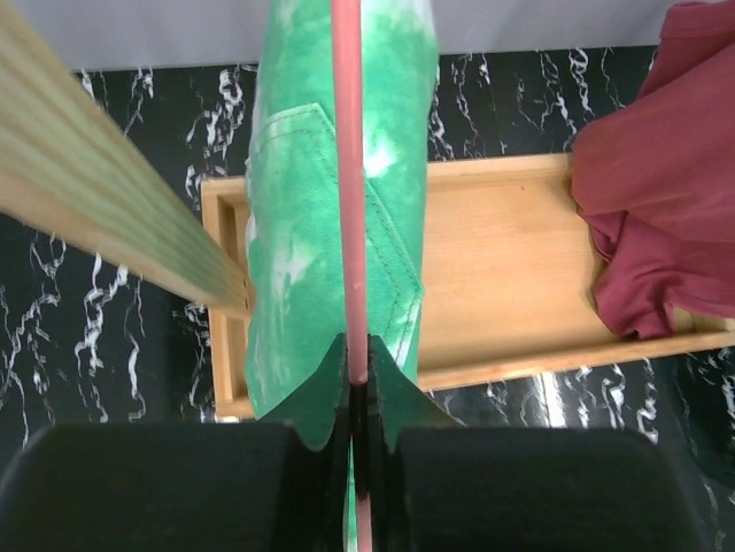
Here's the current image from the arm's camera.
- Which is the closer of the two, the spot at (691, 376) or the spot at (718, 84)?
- The spot at (718, 84), by the look of it.
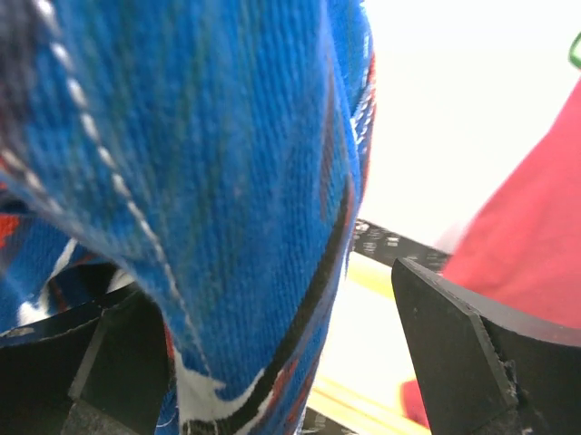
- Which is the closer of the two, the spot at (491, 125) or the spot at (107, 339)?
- The spot at (107, 339), by the look of it.
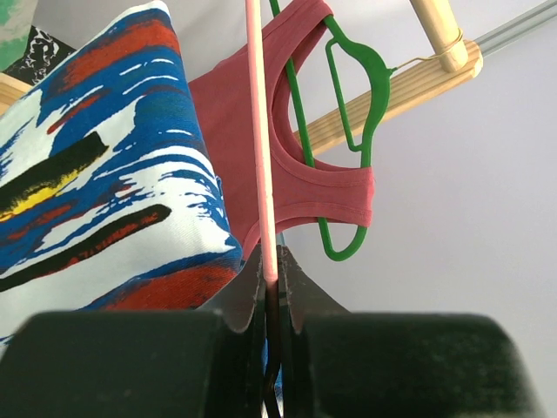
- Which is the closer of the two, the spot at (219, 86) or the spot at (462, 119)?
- The spot at (219, 86), by the look of it.
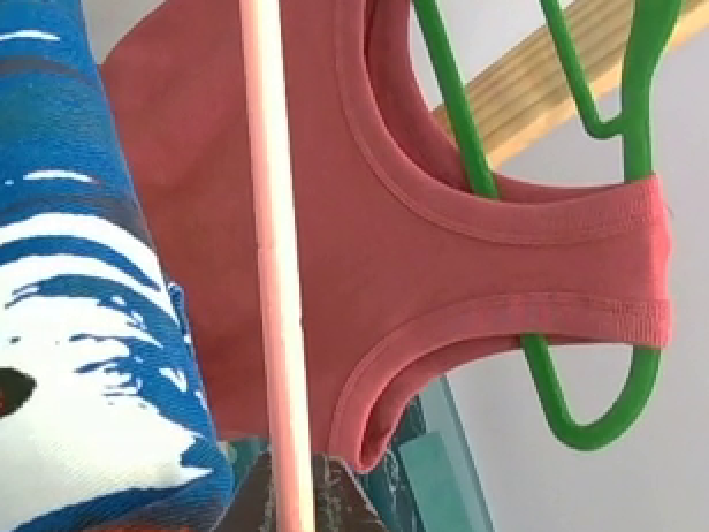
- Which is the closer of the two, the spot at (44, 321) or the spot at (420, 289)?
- The spot at (44, 321), by the look of it.
